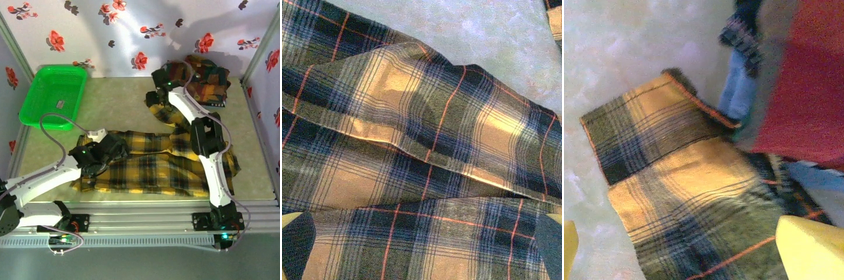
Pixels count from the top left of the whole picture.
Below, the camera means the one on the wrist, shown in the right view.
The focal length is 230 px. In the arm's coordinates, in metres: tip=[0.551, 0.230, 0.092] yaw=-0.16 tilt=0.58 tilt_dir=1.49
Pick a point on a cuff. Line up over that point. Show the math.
Cuff: at (641, 137)
Spot straight below the gripper: (681, 206)
Offset right in the image: about -0.025 m
Offset up in the image: about 0.047 m
Image right, in the arm's axes = (cos(yaw), sin(yaw)) = (cos(-0.16), sin(-0.16)) = (0.987, -0.159)
Image up, in the arm's axes = (-sin(yaw), cos(yaw)) = (0.159, 0.987)
Move = offset right * image right + offset up * image up = -0.025 * (0.987, -0.159) + 0.047 * (0.159, 0.987) = (-0.017, 0.050) m
Target = tip + move = (0.551, 0.230) + (-0.017, 0.050) = (0.534, 0.280) m
Length of the move = sqrt((-0.017)^2 + 0.050^2) = 0.053 m
Lined up to begin with (within 0.02 m)? 0.053 >= 0.02, so no
